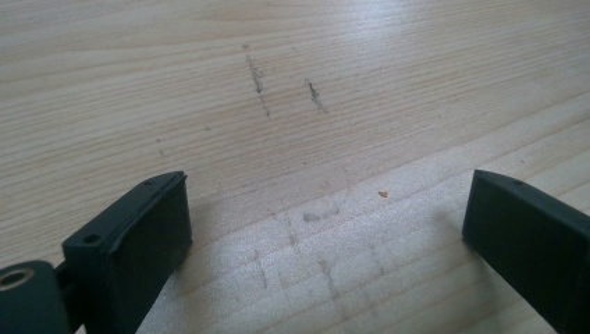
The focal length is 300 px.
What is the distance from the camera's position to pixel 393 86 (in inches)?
5.01

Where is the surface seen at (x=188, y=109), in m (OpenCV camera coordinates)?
(-0.044, -0.023, 0.123)

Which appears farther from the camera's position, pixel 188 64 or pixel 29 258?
pixel 188 64

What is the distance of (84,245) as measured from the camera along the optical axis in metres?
0.053

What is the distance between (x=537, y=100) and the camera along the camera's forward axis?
123 millimetres

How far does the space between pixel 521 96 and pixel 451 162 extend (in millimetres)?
47

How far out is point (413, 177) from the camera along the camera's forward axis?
0.108 metres

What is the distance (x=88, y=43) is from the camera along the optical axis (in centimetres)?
14.0

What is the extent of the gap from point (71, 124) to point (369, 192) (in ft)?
0.391

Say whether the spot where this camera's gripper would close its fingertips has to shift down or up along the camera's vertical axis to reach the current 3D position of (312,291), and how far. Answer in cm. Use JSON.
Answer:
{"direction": "down", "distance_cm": 3.0}

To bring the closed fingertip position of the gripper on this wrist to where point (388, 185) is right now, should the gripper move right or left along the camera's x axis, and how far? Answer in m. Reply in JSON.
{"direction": "right", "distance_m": 0.023}

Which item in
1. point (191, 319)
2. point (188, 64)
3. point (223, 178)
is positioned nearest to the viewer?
point (191, 319)

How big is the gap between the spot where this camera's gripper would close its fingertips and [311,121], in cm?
2.6

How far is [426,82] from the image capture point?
0.128 m

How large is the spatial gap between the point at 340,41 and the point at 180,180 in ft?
0.328

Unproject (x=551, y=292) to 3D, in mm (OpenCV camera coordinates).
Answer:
(55, 27, 65)

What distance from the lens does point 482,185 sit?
8.1cm

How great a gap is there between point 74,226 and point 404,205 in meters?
0.112

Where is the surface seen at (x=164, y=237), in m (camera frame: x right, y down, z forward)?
(-0.032, 0.017, 0.073)

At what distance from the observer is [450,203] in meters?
0.104

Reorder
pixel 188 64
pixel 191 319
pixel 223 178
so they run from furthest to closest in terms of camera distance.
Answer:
pixel 188 64, pixel 223 178, pixel 191 319

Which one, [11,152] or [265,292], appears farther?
[11,152]

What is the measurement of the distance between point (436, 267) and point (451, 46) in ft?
0.332

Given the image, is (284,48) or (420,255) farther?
(284,48)

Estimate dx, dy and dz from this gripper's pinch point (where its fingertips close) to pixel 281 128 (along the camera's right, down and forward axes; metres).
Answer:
(-0.015, -0.022, 0.005)

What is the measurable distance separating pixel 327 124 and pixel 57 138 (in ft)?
0.346

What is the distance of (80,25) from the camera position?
5.72 inches
